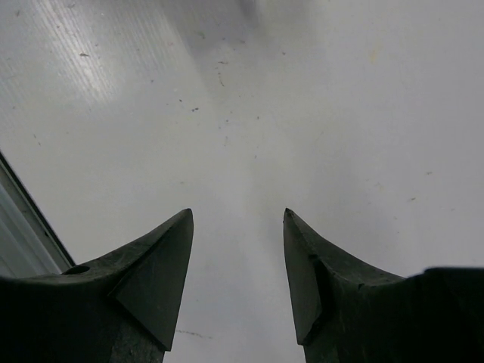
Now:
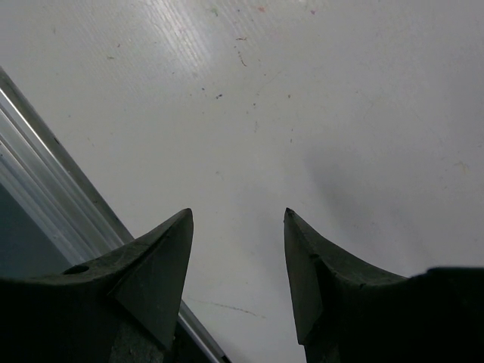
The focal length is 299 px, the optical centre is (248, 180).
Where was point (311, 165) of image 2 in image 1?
[271, 180]
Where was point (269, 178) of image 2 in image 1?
[233, 191]
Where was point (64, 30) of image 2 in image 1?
[31, 17]
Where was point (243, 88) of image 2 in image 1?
[218, 105]
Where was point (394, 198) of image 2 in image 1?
[334, 211]
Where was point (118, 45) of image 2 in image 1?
[96, 45]
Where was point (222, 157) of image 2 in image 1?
[190, 168]
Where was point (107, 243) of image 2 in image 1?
[31, 261]
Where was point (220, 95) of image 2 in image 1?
[196, 108]
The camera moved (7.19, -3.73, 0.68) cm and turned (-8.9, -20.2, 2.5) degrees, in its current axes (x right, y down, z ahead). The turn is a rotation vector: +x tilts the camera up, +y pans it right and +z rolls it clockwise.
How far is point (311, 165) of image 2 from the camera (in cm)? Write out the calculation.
Match in image 1: (271, 180)
Lens distortion: small
With the camera's turn undone = (271, 180) rotated by (8.9, 20.2, -2.5) degrees = (385, 127)
Disparity in x = 385 - 311 = 74 px
Pixels from centre = 385 - 248 = 137 px
Depth = (focal length * move right - pixels from centre * move ahead) / disparity = (299 * 7.19 - 137 * 0.68) / 74 = (2149.81 - 93.16) / 74 = 2056.65 / 74 = 27.8 cm
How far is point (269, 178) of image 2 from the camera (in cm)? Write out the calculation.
Match in image 1: (233, 191)
Lens distortion: small
With the camera's turn undone = (233, 191) rotated by (8.9, 20.2, -2.5) degrees = (341, 142)
Disparity in x = 341 - 269 = 72 px
Pixels from centre = 341 - 248 = 93 px
Depth = (focal length * move right - pixels from centre * move ahead) / disparity = (299 * 7.19 - 93 * 0.68) / 72 = (2149.81 - 63.24) / 72 = 2086.57 / 72 = 29.0 cm
